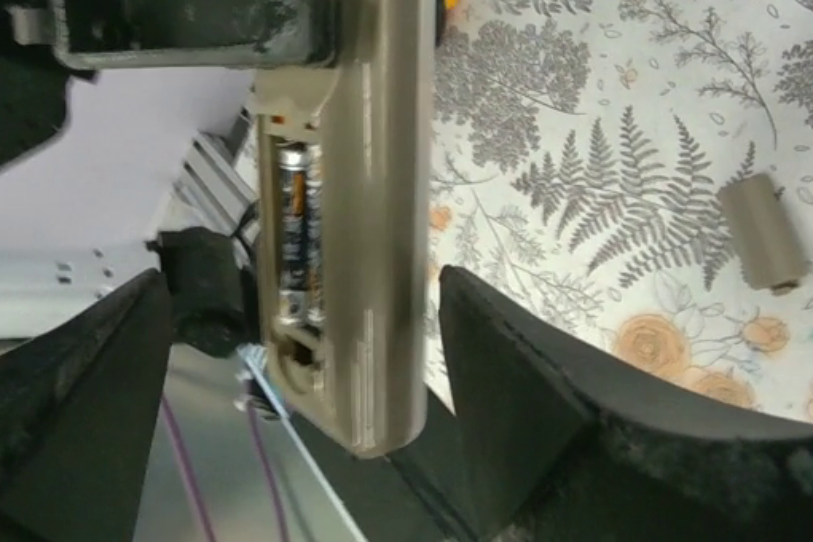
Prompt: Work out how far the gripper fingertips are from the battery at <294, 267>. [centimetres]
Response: 0.5 cm

